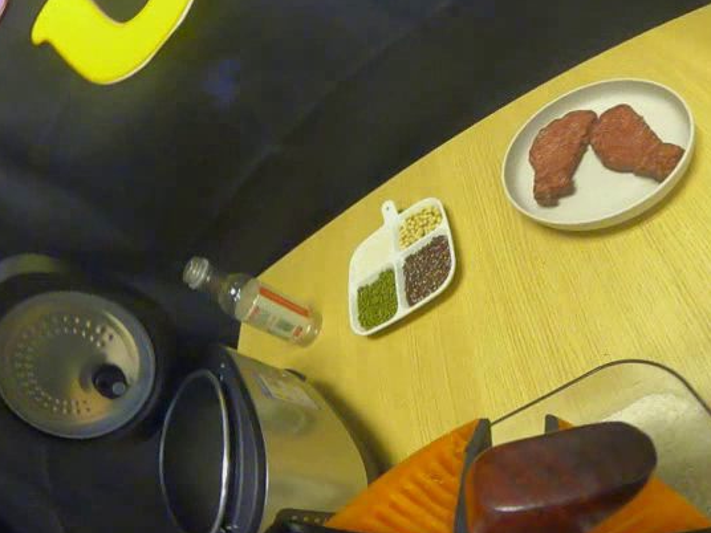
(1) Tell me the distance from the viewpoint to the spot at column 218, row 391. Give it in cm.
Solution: 34.7 centimetres
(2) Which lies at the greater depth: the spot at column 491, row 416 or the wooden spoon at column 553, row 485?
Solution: The spot at column 491, row 416
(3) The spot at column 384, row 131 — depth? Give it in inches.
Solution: 24.4 inches
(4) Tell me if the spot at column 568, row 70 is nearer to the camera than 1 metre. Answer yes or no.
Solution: Yes
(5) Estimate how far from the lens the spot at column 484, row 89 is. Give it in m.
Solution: 0.553 metres
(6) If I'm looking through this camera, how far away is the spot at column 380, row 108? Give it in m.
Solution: 0.591 metres
